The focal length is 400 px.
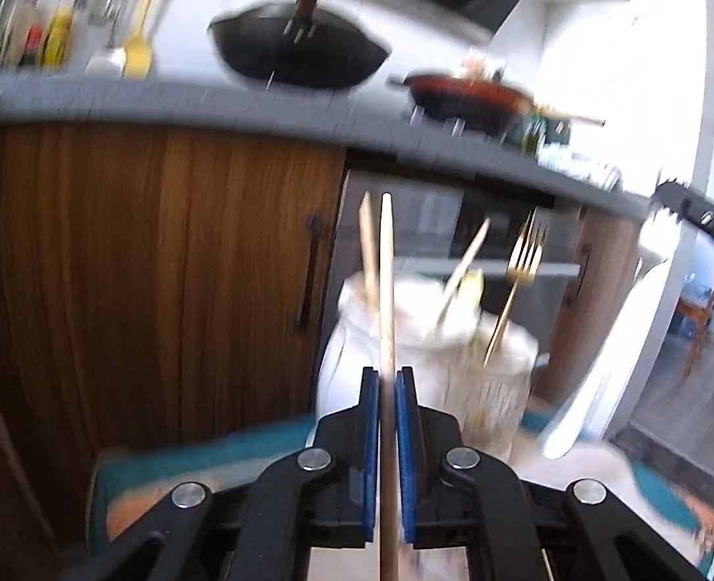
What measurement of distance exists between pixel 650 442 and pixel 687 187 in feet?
5.099

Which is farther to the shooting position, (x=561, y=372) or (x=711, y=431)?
(x=711, y=431)

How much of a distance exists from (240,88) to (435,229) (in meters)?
0.349

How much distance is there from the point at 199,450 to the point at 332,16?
647mm

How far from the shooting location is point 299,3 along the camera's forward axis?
18.11 inches

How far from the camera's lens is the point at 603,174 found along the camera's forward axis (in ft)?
3.210

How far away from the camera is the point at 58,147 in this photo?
31.3cm

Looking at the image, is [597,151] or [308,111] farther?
[597,151]

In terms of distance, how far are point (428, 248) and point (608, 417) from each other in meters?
1.051

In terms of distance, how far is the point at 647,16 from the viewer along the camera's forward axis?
0.841m

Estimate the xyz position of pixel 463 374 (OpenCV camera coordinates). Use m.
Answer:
(0.065, 0.052, 0.237)

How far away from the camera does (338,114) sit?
16.72 inches

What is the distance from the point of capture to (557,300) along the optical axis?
84.0cm

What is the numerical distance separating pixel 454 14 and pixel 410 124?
831mm

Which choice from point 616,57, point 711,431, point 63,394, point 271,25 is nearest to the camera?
point 63,394

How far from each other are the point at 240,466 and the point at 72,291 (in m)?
0.284

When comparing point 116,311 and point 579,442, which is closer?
point 579,442

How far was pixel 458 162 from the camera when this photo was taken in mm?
530

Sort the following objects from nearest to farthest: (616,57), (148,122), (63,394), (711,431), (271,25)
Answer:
1. (148,122)
2. (63,394)
3. (271,25)
4. (616,57)
5. (711,431)

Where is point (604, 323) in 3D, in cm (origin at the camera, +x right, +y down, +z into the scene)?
(74.0, 10.4, 104.5)

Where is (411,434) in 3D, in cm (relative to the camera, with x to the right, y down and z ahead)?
(1.2, 3.3, 8.8)

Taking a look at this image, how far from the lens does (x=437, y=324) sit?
24.2 cm

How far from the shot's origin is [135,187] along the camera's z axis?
14.72 inches
